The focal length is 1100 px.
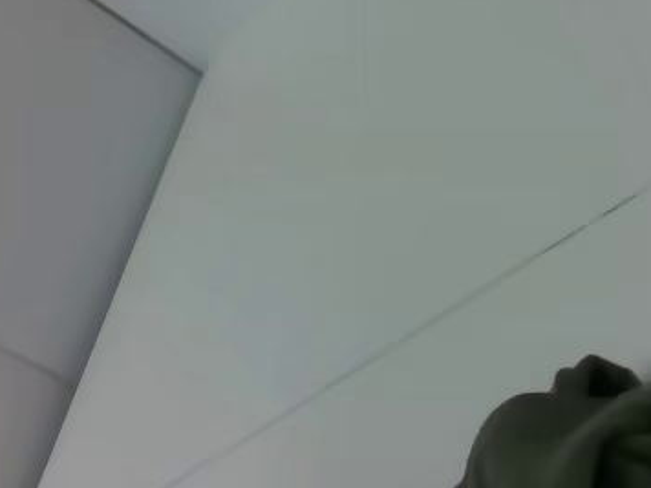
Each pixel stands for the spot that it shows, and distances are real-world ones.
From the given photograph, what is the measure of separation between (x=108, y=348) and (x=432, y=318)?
1.661 ft

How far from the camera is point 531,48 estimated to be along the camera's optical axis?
1.739ft

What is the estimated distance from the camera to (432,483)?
0.409 meters

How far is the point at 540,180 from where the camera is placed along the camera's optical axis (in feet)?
1.502

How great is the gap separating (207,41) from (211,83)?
0.055 metres

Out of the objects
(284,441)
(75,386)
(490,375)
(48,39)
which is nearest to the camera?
(490,375)

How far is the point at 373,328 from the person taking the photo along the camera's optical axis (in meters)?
0.516

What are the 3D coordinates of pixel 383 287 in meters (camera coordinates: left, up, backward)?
(-0.028, -0.021, -0.532)

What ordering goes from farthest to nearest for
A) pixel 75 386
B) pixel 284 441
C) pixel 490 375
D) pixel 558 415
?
pixel 75 386, pixel 284 441, pixel 490 375, pixel 558 415

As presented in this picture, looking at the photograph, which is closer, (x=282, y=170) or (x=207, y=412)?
(x=207, y=412)

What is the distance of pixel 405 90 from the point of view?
0.647 meters

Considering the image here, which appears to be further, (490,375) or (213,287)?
(213,287)

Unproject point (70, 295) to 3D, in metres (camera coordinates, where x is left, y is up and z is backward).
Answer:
(0.227, -0.045, -0.993)

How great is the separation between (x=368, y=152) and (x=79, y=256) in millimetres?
452

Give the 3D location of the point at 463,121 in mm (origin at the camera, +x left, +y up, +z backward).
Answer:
(-69, 62, -553)

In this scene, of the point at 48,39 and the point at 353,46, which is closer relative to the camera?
the point at 353,46

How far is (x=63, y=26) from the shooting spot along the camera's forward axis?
3.663ft

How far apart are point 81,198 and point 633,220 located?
74.0 centimetres

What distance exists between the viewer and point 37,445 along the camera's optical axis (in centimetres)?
91.2

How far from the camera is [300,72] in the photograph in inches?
34.22

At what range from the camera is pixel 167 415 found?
707 millimetres

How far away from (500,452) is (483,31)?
350 mm

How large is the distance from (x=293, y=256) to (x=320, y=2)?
1.135ft
